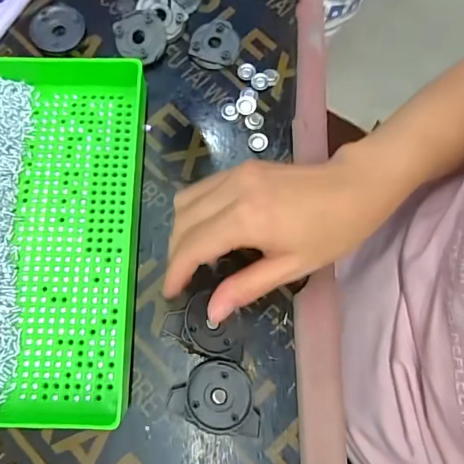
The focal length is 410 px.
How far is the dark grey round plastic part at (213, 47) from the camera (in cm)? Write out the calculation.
Edge pixels: (189, 44), (239, 44)
Physical size ≈ 4.1 cm
Size in pixels = 239 - 189 = 50 px
Distance from the camera = focal length · physical size / size in pixels = 410 · 4.1 / 50 = 33.6 cm
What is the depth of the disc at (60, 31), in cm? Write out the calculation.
Edge pixels: (28, 29), (85, 29)
Physical size ≈ 4.6 cm
Size in pixels = 85 - 28 = 57 px
Distance from the camera = focal length · physical size / size in pixels = 410 · 4.6 / 57 = 33.1 cm
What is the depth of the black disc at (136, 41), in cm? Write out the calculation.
Edge pixels: (145, 10), (144, 65)
Physical size ≈ 4.4 cm
Size in pixels = √((145 - 144)² + (65 - 10)²) = 55 px
Distance from the camera = focal length · physical size / size in pixels = 410 · 4.4 / 55 = 32.8 cm
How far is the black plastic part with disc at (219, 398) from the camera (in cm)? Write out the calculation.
Edge pixels: (168, 408), (256, 408)
Physical size ≈ 5.7 cm
Size in pixels = 256 - 168 = 88 px
Distance from the camera = focal length · physical size / size in pixels = 410 · 5.7 / 88 = 26.6 cm
